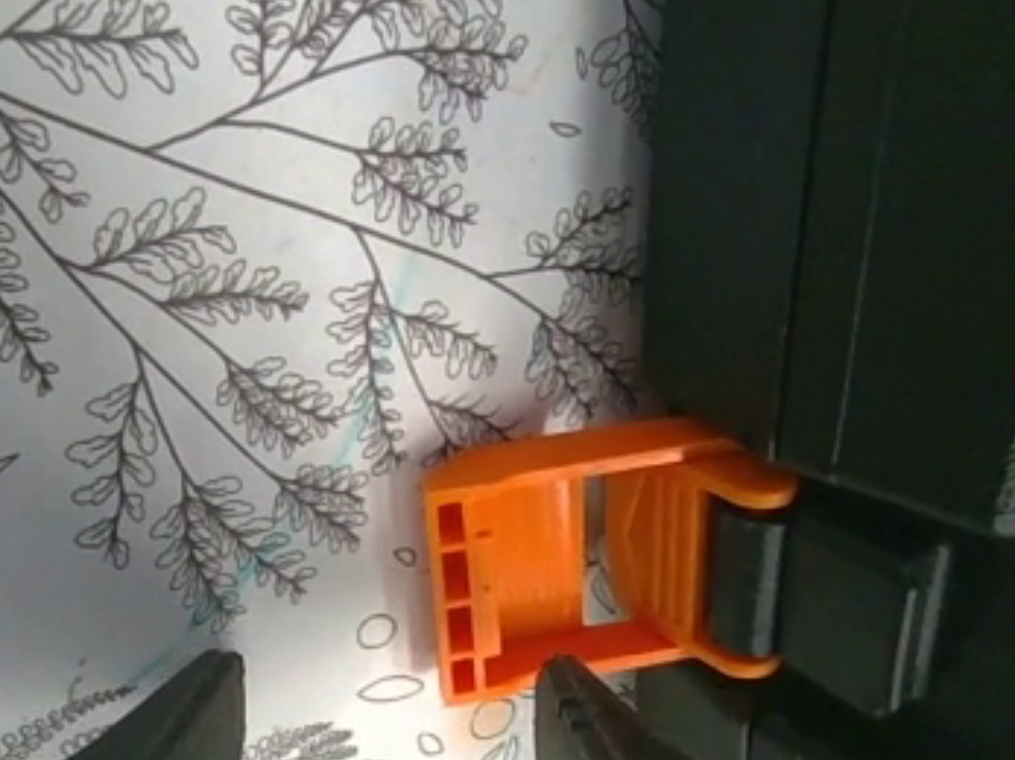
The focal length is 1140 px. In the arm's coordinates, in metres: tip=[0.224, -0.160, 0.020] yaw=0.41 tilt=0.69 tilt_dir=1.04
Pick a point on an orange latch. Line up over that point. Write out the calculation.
Orange latch: at (504, 507)
Spot straight below the gripper: (337, 631)
Gap right in the image ≈ 0.024 m
Gap up in the image ≈ 0.015 m
Image right, in the arm's axes = (cos(yaw), sin(yaw)) = (cos(0.41), sin(0.41)) = (0.917, 0.399)
Image up, in the arm's axes = (-sin(yaw), cos(yaw)) = (-0.399, 0.917)
Move = gap right * image right + gap up * image up = 0.024 * (0.917, 0.399) + 0.015 * (-0.399, 0.917) = (0.016, 0.023) m
Goal = tip + move = (0.224, -0.160) + (0.016, 0.023) = (0.240, -0.137) m
Distance to move = sqrt(0.016^2 + 0.023^2) = 0.028 m
Already lined up (within 0.02 m)? 0.028 >= 0.02, so no
